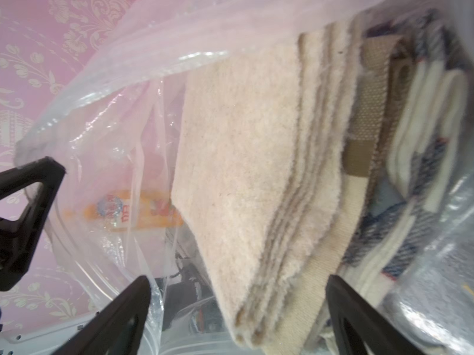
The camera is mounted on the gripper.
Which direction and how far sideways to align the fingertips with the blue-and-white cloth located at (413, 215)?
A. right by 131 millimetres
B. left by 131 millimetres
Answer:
A.
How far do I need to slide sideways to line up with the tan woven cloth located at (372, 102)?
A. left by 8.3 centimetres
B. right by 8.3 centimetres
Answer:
B.
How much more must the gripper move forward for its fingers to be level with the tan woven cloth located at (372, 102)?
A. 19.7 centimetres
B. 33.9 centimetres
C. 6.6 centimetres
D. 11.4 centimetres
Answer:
C.
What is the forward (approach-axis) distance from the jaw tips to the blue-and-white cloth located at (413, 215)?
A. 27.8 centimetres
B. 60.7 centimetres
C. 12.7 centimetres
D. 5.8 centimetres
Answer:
D.
